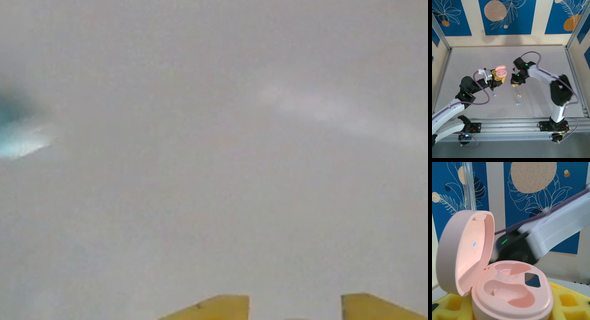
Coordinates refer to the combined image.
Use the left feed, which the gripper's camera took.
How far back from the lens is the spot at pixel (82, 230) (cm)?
~24.8 cm

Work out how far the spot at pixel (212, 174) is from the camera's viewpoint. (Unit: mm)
~200 mm

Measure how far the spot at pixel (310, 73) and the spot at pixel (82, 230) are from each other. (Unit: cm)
~12.0 cm

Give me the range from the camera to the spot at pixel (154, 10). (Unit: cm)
~18.2 cm

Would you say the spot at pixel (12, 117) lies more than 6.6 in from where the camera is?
yes

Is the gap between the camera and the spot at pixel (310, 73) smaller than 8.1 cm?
no

